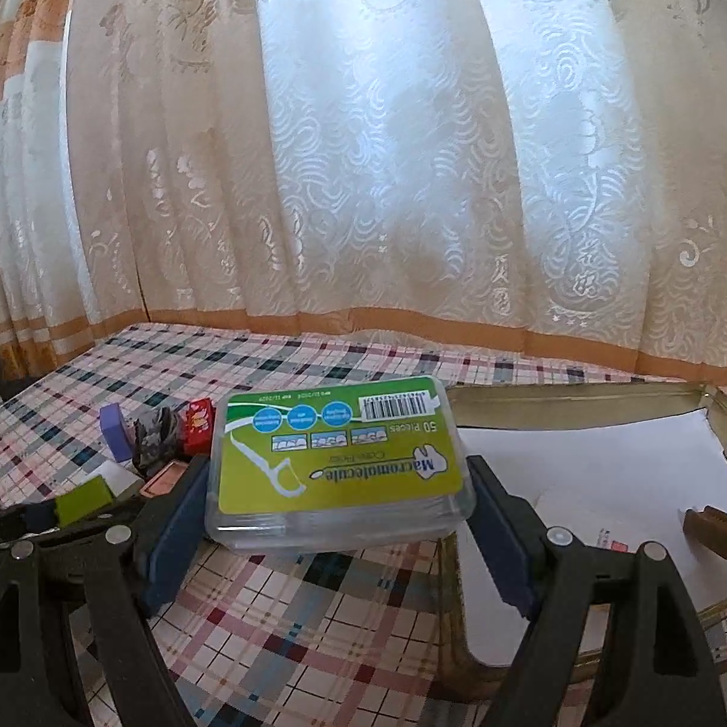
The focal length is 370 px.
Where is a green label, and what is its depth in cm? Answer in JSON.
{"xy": [336, 458], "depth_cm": 10.2}
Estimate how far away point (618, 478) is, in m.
0.201
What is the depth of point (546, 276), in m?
0.341
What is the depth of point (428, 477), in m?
0.096
